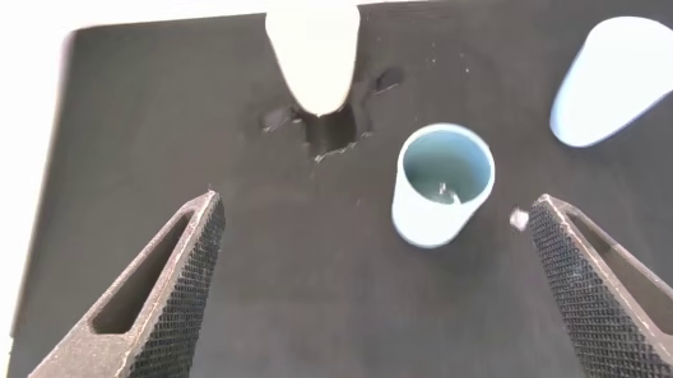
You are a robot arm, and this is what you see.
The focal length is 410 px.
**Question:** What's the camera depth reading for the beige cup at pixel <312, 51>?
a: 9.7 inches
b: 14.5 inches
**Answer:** b

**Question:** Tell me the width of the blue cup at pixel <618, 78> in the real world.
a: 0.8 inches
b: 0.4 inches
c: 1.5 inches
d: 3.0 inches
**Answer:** d

